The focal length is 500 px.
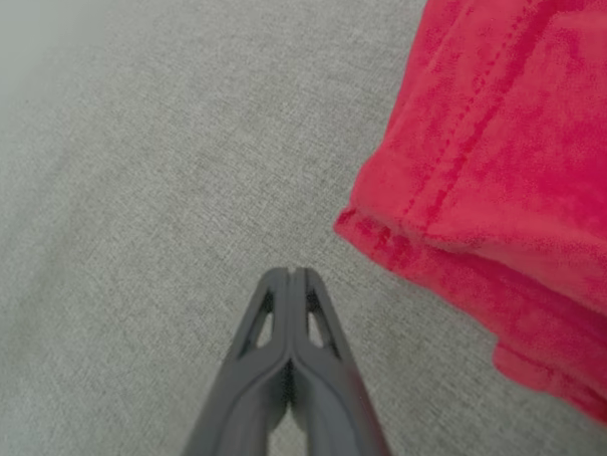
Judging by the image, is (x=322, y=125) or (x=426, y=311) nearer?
(x=426, y=311)

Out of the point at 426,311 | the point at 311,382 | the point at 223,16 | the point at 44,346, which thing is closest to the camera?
the point at 311,382

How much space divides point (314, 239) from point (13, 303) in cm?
16.4

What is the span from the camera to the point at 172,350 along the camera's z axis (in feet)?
0.577

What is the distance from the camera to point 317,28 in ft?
0.697

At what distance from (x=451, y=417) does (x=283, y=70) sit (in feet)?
0.491

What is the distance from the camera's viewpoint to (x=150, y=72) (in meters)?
0.267

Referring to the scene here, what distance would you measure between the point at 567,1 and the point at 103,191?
0.209m

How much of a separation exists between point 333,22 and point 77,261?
0.157 meters

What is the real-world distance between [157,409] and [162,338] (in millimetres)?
24

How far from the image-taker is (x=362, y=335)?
0.466 feet

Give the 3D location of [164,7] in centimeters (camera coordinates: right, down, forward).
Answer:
(-8.8, -13.8, 30.2)

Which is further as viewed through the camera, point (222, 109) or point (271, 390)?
point (222, 109)

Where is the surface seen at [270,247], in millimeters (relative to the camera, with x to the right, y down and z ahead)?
(-12, 7, 170)

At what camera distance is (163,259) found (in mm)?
196

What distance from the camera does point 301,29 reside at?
8.57 inches

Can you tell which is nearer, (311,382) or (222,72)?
(311,382)

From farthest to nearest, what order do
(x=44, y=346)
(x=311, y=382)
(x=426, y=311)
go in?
(x=44, y=346) > (x=426, y=311) > (x=311, y=382)

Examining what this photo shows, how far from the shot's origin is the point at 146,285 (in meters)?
0.195

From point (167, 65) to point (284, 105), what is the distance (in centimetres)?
9.9

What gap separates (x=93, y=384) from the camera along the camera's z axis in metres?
0.188

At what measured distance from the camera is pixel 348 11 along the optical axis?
0.682ft

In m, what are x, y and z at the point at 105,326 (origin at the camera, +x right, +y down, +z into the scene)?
(-0.080, 0.040, 0.198)
